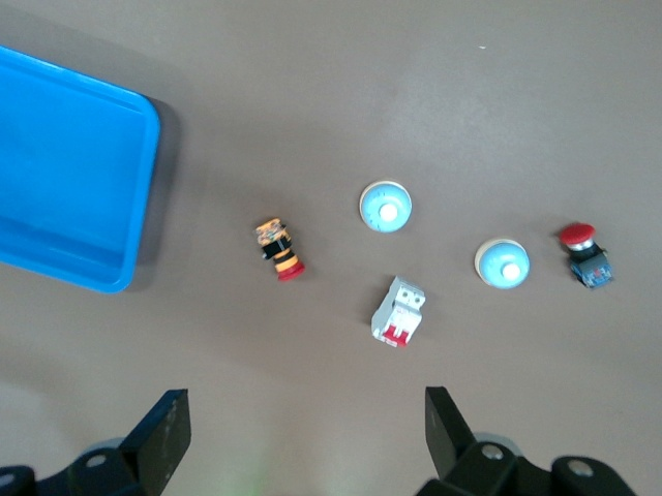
Depth reading at pixel (338, 303)? Answer in a sentence. -> Pixel (338, 303) sits about 549mm away.
Do you think pixel (473, 176) or pixel (88, 308) is closer to the camera? Answer in a sentence. -> It looks like pixel (473, 176) is nearer.
How much distance separates the camera from pixel (220, 321)? Tell me briefly. -> About 567mm from the camera.
Going by depth from the camera, is pixel (142, 451) the nearer one relative to pixel (527, 383)? Write 1 for yes and 0 for no. -> 1
Quick one: depth of pixel (579, 87)? Answer in a sentence. -> The depth is 450mm.
How far are pixel (142, 451) and pixel (88, 308) from each other? Tell me briefly. -> Straight line: 546mm.
